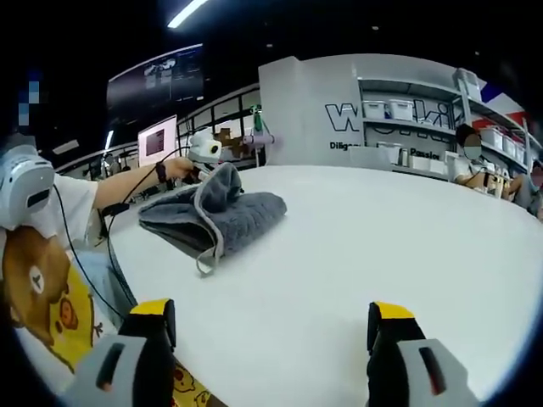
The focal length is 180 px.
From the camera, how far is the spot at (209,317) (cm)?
~13.6 cm
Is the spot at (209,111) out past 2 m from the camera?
yes
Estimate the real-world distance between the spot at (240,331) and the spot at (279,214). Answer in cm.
~21.6 cm
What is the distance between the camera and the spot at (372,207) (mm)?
~361 mm
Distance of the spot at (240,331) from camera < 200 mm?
yes
